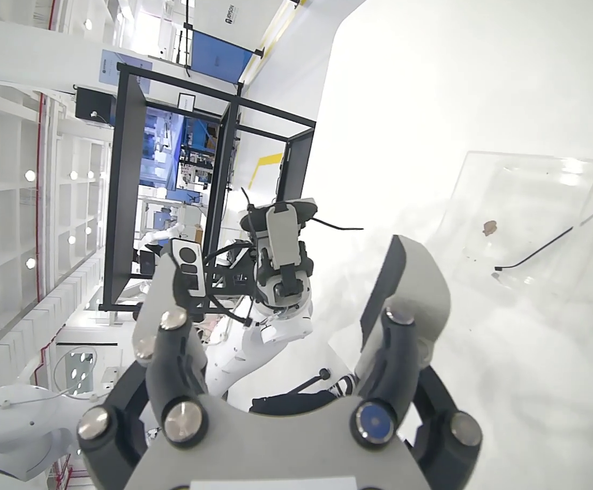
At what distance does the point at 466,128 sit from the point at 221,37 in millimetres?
3274

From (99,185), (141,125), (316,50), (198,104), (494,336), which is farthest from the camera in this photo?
(99,185)

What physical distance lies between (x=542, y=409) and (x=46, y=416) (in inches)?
25.15

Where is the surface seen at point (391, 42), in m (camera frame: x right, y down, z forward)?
(0.144, -0.306, 0.364)

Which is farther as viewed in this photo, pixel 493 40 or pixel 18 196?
pixel 18 196

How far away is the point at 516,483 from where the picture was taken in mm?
195

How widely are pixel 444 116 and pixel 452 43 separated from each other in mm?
89

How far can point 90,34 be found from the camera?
335.5 cm

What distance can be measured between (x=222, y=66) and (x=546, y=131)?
3.773 m

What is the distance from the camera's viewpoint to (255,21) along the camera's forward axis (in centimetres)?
236.1

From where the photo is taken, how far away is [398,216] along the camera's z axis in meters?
0.333

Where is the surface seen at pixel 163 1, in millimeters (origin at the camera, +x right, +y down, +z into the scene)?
(-2096, -3819, 3607)

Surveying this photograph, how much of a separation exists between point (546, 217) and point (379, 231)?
0.615ft

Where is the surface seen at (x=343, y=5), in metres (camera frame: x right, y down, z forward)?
(0.299, -1.499, 1.480)

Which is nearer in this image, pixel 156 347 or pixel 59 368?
pixel 156 347

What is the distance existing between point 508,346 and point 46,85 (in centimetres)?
374.7

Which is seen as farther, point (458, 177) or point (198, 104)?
point (198, 104)

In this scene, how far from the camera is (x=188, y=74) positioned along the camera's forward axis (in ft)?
10.400

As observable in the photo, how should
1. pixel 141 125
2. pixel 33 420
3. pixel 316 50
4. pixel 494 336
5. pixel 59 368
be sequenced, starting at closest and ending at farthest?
pixel 494 336, pixel 33 420, pixel 141 125, pixel 316 50, pixel 59 368

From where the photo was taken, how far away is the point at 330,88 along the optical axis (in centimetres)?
51.5

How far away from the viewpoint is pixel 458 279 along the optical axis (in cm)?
25.8

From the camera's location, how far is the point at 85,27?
323.9cm

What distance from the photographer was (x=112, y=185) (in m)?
0.744
